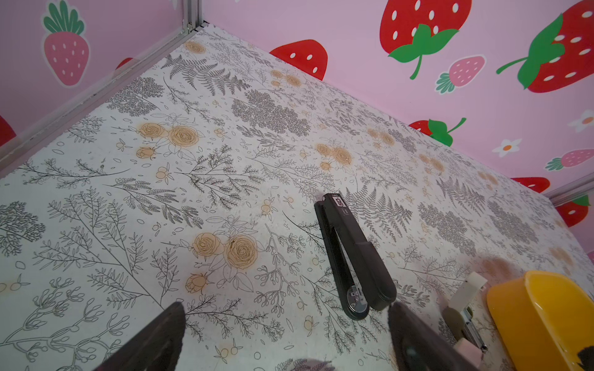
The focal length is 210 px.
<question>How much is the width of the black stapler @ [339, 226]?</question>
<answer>My estimate is 0.060m.</answer>
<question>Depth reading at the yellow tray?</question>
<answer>About 0.273m from the camera.</answer>
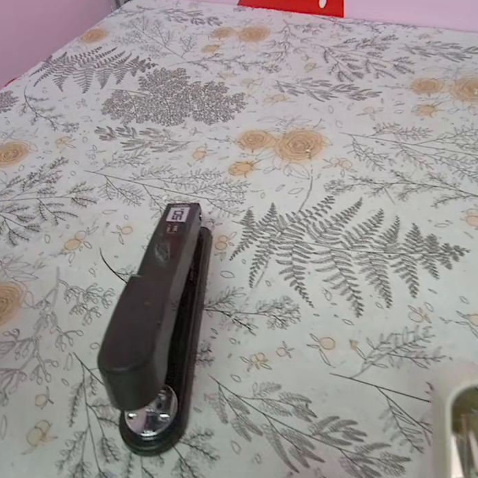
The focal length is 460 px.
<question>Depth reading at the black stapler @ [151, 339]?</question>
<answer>About 0.215m from the camera.</answer>
